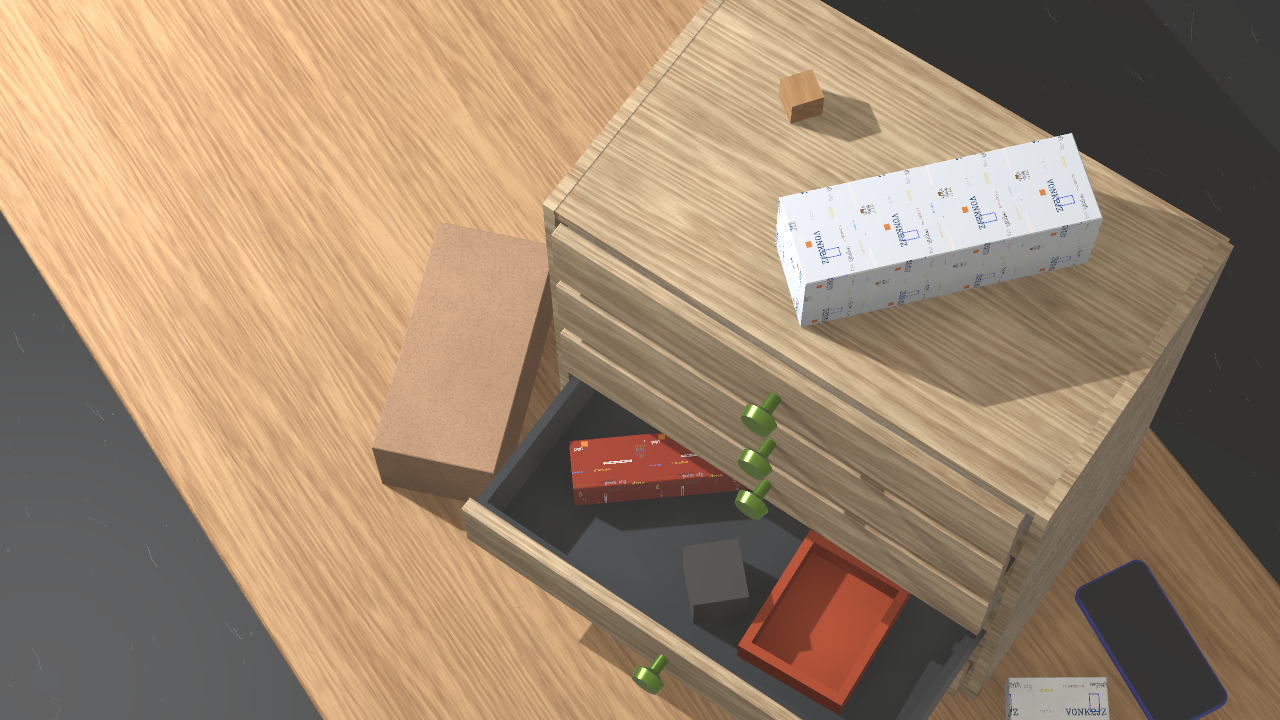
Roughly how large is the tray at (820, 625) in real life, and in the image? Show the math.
Physical span ≈ 12.1 cm
Edge pixels: (786, 684), (860, 561)
Apparent span = √((860 - 786)² + (684 - 561)²) = 144 px
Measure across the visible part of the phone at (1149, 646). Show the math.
Physical span ≈ 7.1 cm
Edge pixels: (1116, 667), (1184, 626)
Apparent span = √((1184 - 1116)² + (667 - 626)²) = 79 px
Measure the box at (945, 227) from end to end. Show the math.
Physical span ≈ 22.2 cm
Edge pixels: (782, 264), (1093, 194)
Apparent span = √((1093 - 782)² + (264 - 194)²) = 319 px
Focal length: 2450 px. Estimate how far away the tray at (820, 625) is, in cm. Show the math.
Depth = focal length · physical span / apparent span = 2450 · 12.1 / 144 = 205.9 cm
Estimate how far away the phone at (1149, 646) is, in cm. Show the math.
Depth = focal length · physical span / apparent span = 2450 · 7.1 / 79 = 220.2 cm
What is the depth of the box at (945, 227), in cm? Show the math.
Depth = focal length · physical span / apparent span = 2450 · 22.2 / 319 = 170.5 cm
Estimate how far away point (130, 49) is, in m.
2.364
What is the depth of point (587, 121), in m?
2.327
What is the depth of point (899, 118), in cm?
182.0
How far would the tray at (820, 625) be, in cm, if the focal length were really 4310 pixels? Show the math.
Depth = focal length · physical span / apparent span = 4310 · 12.1 / 144 = 362.2 cm
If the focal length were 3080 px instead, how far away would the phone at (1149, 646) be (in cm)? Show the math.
Depth = focal length · physical span / apparent span = 3080 · 7.1 / 79 = 276.8 cm
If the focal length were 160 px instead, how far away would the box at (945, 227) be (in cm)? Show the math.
Depth = focal length · physical span / apparent span = 160 · 22.2 / 319 = 11.1 cm
